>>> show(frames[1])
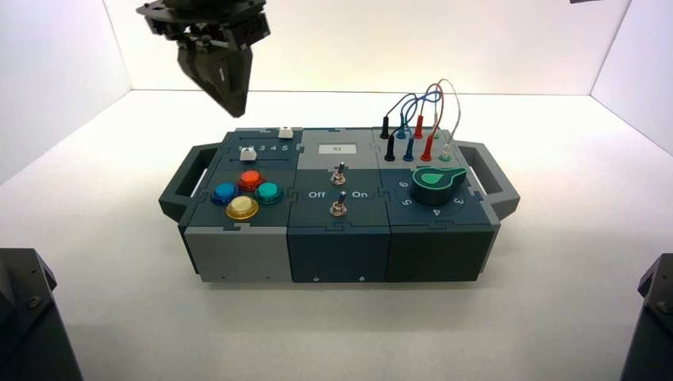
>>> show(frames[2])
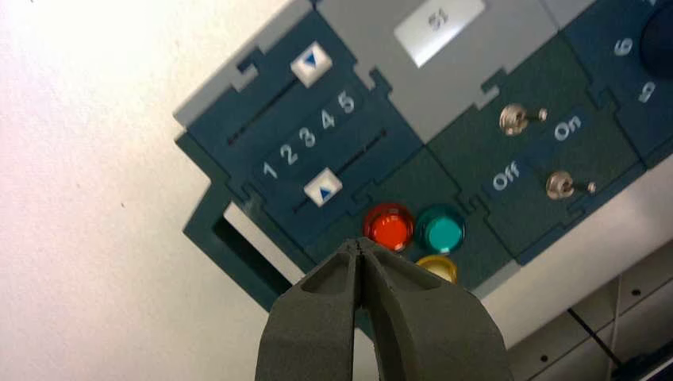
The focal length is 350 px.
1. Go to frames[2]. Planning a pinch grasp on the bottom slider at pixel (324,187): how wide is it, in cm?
~2.0 centimetres
